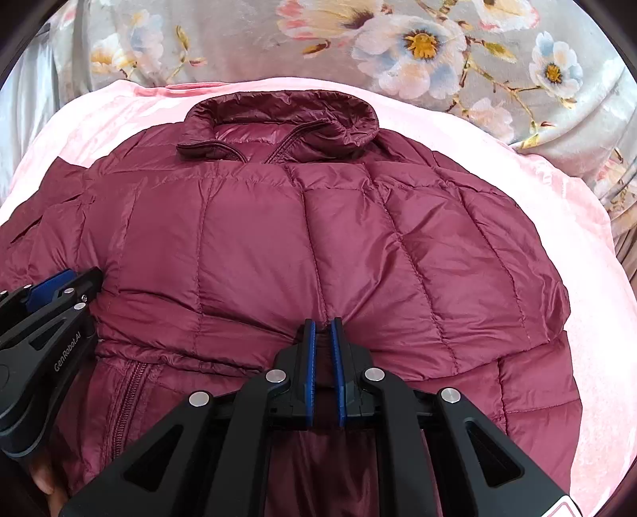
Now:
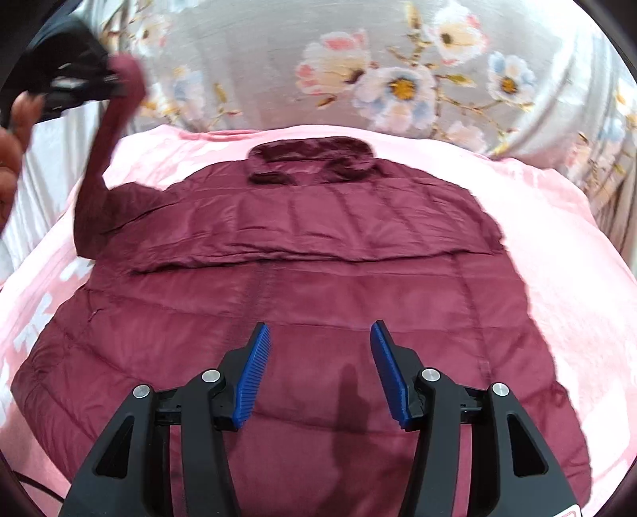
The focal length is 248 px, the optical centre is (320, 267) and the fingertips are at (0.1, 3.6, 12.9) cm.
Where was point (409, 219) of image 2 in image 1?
[432, 275]
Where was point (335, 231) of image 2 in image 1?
[272, 299]
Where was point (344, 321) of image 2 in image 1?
out of view
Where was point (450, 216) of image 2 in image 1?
[505, 263]
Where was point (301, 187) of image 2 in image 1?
[243, 167]
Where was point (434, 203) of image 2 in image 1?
[479, 229]
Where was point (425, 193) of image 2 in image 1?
[462, 205]
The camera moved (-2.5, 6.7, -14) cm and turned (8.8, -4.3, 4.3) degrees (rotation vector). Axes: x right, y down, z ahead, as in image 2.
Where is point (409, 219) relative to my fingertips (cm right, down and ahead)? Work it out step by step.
In image 1: (432, 275)
Lens distortion: small
Corrected for the turn = (432, 275) rotated by (-8.8, 4.3, -4.3) degrees = (459, 305)
Disparity in y = 305 - 219 = 86 px
Pixels from centre = 305 - 267 = 38 px
Depth = (focal length * move down - pixels from centre * move ahead) / disparity = (248 * 6.7 - 38 * (-14)) / 86 = (1661.6 - (-532)) / 86 = 2193.6 / 86 = 25.5 cm
Right of the camera ~ 9.8 cm
Down from the camera ~ -5.2 cm
Offset = (right, down, depth) - fingertips = (9.8, -5.2, 25.5) - (0.1, 3.6, 12.9) = (9.7, -8.8, 12.6) cm
Between the fingers? no
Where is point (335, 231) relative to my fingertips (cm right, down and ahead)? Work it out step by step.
In image 1: (272, 299)
Lens distortion: small
Corrected for the turn = (272, 299) rotated by (-8.8, 4.3, -4.3) degrees = (294, 341)
Disparity in y = 341 - 231 = 110 px
Pixels from centre = 341 - 267 = 74 px
Depth = (focal length * move down - pixels from centre * move ahead) / disparity = (248 * 6.7 - 74 * (-14)) / 110 = (1661.6 - (-1036)) / 110 = 2697.6 / 110 = 24.5 cm
Right of the camera = (x - centre x) * depth / focal length = (335 - 320) * 24.5 / 248 = 1.5 cm
Down from the camera = (y - centre y) * depth / focal length = (231 - 267) * 24.5 / 248 = -3.6 cm
Offset = (right, down, depth) - fingertips = (1.5, -3.6, 24.5) - (0.1, 3.6, 12.9) = (1.4, -7.2, 11.6) cm
Between the fingers? no
